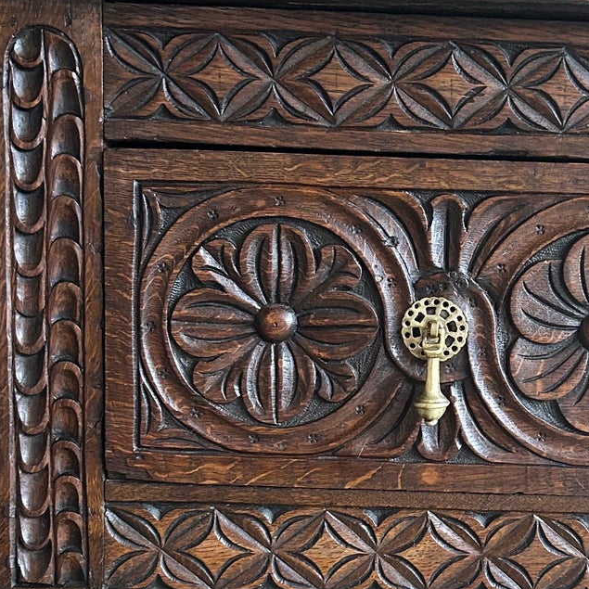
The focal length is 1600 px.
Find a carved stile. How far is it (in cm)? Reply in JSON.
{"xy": [47, 301], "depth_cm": 101.5}
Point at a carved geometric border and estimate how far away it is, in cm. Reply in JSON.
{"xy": [422, 556], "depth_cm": 105.4}
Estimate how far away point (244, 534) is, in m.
1.049
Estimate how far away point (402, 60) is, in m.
1.000
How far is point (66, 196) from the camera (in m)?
1.005
